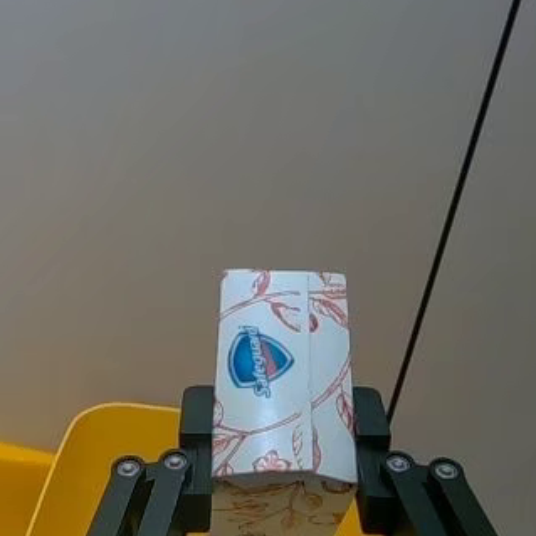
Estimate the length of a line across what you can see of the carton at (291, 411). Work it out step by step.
True span ≈ 3.2 cm
Opposite edges: (215, 409), (351, 413)
Span in pixels = √((351 - 215)² + (413 - 409)²) = 136 px
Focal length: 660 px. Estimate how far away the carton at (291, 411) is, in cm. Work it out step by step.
Distance from the camera = focal length · true span / span in pixels = 660 · 3.2 / 136 = 15.5 cm
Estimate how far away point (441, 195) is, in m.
0.373
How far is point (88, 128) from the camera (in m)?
0.356
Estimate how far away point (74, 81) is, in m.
0.347
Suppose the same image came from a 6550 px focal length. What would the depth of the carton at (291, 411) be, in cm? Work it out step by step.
Distance from the camera = focal length · true span / span in pixels = 6550 · 3.2 / 136 = 154.1 cm
